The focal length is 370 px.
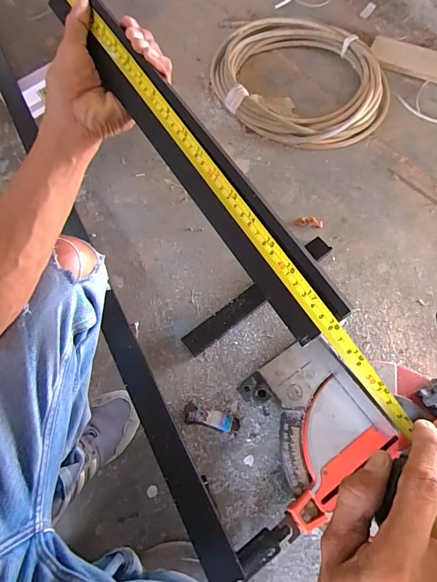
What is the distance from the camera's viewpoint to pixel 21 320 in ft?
1.364

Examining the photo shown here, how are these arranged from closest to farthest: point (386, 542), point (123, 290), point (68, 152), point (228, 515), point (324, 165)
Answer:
point (386, 542) < point (68, 152) < point (228, 515) < point (123, 290) < point (324, 165)

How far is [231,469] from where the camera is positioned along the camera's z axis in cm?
65.7

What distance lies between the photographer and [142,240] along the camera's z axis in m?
0.836

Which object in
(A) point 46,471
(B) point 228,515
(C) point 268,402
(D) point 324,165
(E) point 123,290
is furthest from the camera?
(D) point 324,165

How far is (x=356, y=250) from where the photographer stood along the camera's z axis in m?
0.821

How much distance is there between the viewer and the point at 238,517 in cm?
62.8

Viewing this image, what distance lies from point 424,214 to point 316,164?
0.900 ft

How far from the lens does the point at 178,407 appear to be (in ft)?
2.288

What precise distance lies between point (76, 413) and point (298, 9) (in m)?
1.307

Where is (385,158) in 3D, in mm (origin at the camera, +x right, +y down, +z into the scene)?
(410, -327, 919)

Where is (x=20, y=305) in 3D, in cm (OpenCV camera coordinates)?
(-20.8, 1.6, 39.3)

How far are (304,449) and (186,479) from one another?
8.30 inches

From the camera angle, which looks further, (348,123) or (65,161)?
(348,123)

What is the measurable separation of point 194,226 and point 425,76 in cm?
77.2

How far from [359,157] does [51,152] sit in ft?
2.587

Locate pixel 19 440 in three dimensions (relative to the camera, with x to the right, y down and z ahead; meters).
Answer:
(-0.223, 0.168, 0.419)

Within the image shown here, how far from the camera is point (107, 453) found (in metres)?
0.630

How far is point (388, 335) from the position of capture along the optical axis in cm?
74.8

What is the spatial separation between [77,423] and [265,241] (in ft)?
1.401

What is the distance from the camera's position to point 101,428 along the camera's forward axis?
627mm

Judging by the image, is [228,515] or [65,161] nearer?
[65,161]

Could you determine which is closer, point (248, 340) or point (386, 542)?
point (386, 542)
